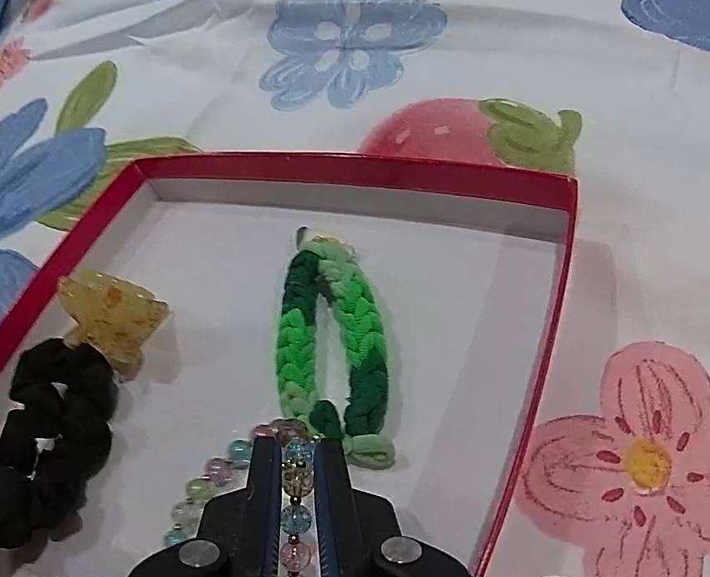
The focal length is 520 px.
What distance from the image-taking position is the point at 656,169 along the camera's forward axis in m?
0.174

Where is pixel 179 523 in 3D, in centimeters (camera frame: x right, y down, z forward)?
(-5.4, 7.4, 14.3)

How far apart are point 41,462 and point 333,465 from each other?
0.389ft

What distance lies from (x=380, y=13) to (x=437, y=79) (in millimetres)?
68

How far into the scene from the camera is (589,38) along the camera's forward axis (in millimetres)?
219

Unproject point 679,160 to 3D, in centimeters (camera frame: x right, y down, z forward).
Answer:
(13.2, -5.2, 17.3)

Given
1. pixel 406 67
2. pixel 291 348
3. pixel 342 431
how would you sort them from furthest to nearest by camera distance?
pixel 406 67, pixel 291 348, pixel 342 431

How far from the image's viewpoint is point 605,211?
17.2cm

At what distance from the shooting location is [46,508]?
142 mm

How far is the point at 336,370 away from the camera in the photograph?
163 mm

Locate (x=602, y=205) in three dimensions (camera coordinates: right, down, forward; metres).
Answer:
(0.092, -0.031, 0.173)

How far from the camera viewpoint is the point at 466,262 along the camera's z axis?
17.9cm

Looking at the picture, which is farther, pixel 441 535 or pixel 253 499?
pixel 441 535

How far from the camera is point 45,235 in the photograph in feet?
0.805

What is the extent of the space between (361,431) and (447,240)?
79mm

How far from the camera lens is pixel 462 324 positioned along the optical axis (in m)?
0.165

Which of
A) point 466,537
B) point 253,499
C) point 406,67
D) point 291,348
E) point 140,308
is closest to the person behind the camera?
point 253,499

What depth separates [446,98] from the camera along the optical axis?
226 millimetres

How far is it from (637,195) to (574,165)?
27 mm

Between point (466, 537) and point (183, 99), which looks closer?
point (466, 537)

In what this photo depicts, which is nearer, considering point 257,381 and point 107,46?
point 257,381

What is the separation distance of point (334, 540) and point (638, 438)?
100 mm

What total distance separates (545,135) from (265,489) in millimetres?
169
